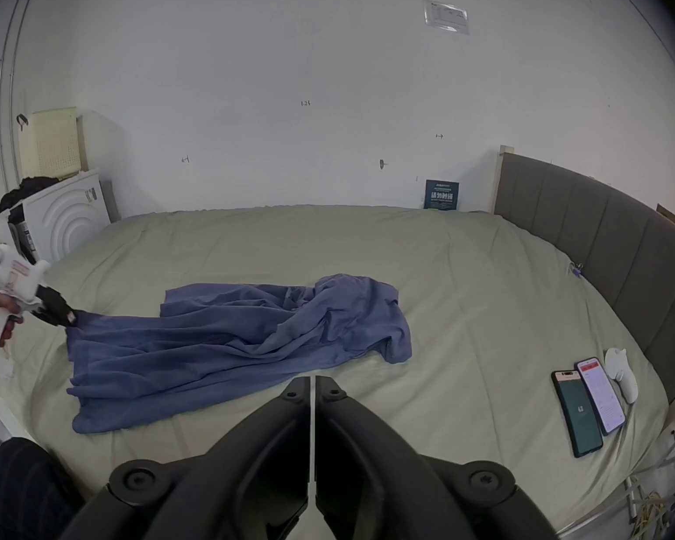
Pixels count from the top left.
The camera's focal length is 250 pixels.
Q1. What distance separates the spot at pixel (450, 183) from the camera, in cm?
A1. 110.6 centimetres

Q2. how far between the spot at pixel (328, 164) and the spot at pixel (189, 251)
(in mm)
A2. 724 millimetres

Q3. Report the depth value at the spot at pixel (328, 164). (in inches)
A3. 42.4 inches

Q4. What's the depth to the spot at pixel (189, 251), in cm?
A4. 66.2 centimetres

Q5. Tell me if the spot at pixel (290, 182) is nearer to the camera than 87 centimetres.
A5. nope

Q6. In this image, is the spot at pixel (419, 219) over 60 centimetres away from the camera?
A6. yep

